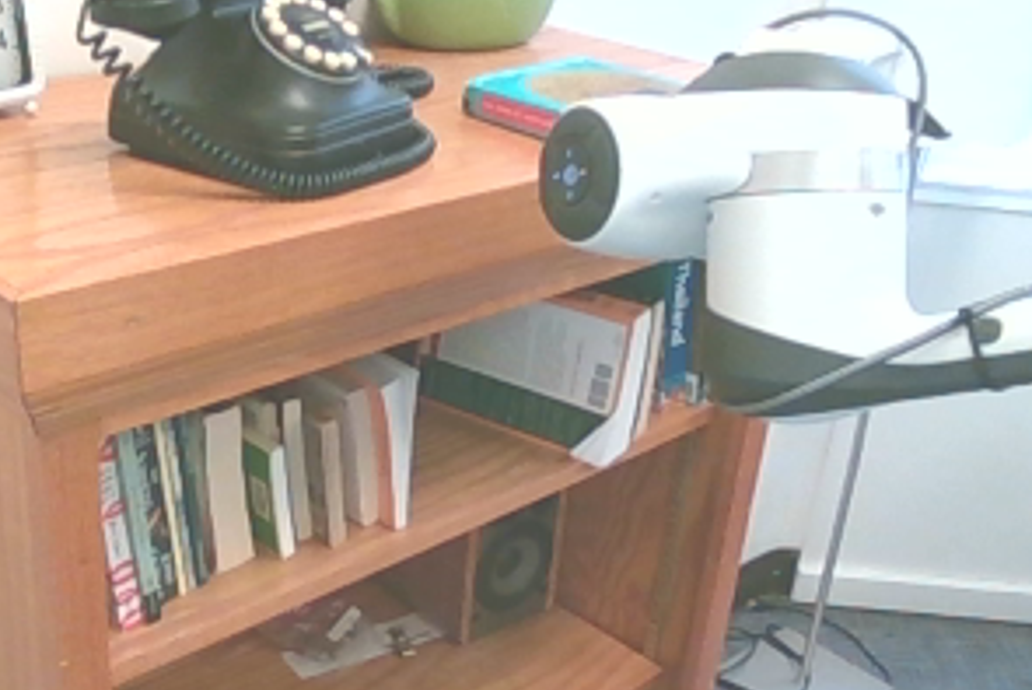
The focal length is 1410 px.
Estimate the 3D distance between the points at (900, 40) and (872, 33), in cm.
3.4
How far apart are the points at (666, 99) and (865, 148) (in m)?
0.103
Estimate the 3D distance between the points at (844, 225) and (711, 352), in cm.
8.8
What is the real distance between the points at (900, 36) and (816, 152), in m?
0.212
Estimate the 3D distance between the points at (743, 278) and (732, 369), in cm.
4.5
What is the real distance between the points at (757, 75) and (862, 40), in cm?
15.3
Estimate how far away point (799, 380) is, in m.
0.677
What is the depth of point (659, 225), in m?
0.727
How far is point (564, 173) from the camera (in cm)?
73.0
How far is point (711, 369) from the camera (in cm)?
70.9
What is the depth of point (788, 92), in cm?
66.5
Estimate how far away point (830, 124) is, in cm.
66.0
